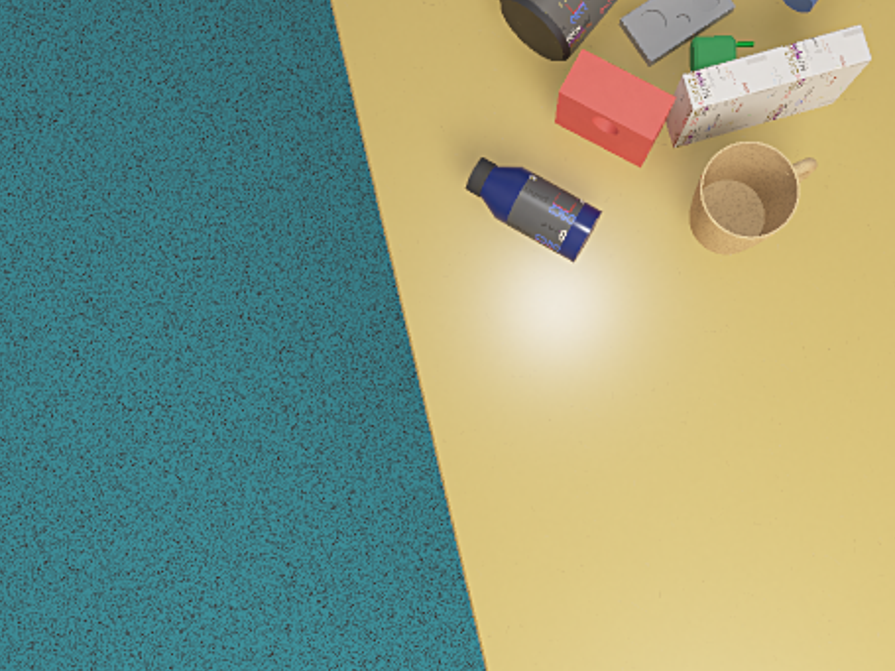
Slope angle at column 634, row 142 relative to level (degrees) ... 89
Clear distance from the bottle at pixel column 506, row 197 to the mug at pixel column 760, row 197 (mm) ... 72
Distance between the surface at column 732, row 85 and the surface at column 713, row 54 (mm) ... 84
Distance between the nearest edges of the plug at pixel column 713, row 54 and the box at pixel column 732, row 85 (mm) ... 15
